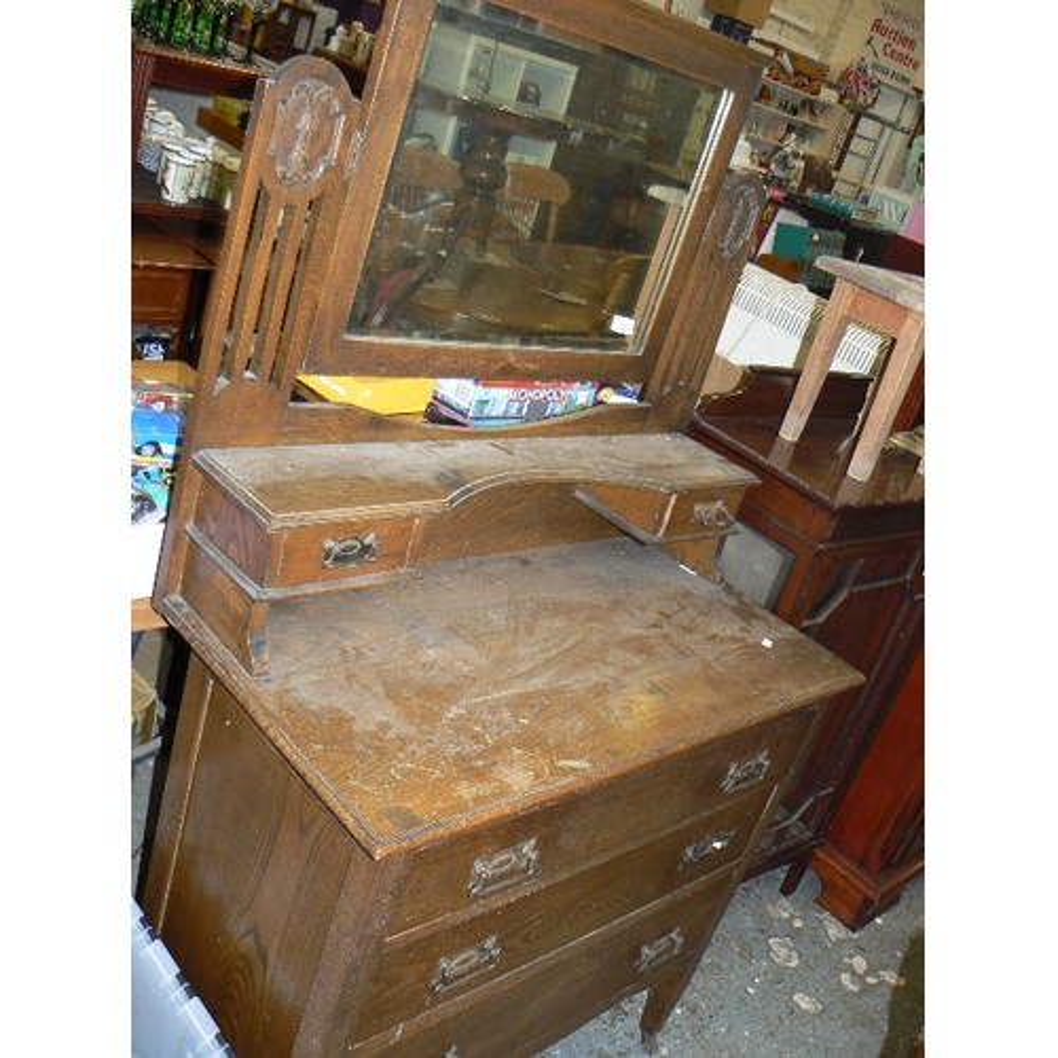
Operator: What's the depth of the long wooden drawer at (x=599, y=822) in this frame?
Robot: 283 cm or so.
Operator: I need to know: is the surface at (x=348, y=796) over 600 cm from the camera?
Robot: no
Operator: distance from the long wooden drawer at (x=599, y=822) to the surface at (x=580, y=887)?
Robot: Close to 15 cm.
Operator: Straight-line distance, the surface at (x=485, y=73) to the wooden dressing table top at (x=515, y=680)?
Robot: Around 96 cm, point to point.
Operator: Give the depth of the surface at (x=580, y=887) relative to the camera.
Robot: Roughly 292 cm.
Operator: Is distance camera to the wooden dressing table top smaller than 120 cm?
Robot: no
Operator: Please report the distance between the lens and the surface at (x=485, y=73).
Robot: It's about 268 cm away.
